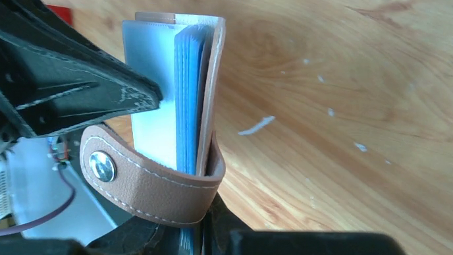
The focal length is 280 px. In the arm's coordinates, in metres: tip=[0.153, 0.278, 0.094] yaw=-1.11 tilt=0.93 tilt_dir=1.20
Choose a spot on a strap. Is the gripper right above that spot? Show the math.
Strap: pixel (164, 196)
Where the gripper would land: (269, 159)
Gap right in the image ≈ 0.035 m (measured parallel to the ground, though from here the point appears left of the landing spot)
Gap up in the image ≈ 0.022 m (measured parallel to the ground, though from here the point appears below the landing spot)
Image right, in the arm's axes = (cos(yaw), sin(yaw)) = (cos(-1.11), sin(-1.11)) = (0.445, -0.896)
Image up, in the arm's axes = (-sin(yaw), cos(yaw)) = (0.896, 0.445)
Move = gap right × image right + gap up × image up = 0.035 × (0.445, -0.896) + 0.022 × (0.896, 0.445) = (0.035, -0.022) m
New position = tip + move = (0.153, 0.278) + (0.035, -0.022) = (0.188, 0.256) m
Distance to move = √(0.035² + (-0.022)²) = 0.041 m
Lined up (within 0.02 m)? 0.041 ≥ 0.02, so no
